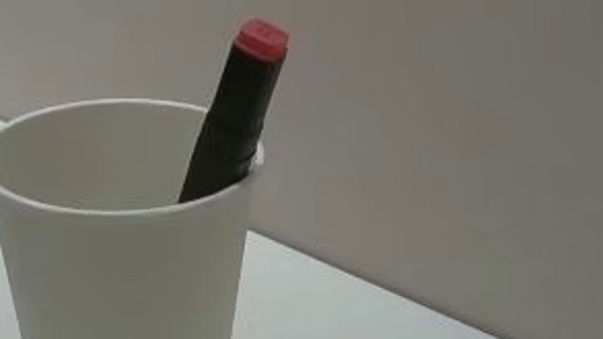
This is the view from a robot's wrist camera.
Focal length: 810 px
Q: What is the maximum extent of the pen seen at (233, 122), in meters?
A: Approximately 0.052 meters
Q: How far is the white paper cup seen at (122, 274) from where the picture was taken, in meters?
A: Approximately 0.224 meters
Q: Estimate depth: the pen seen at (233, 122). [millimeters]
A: Approximately 221 millimeters
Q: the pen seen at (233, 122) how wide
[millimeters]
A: Approximately 15 millimeters
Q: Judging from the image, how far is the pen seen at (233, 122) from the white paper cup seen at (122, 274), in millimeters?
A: Approximately 52 millimeters
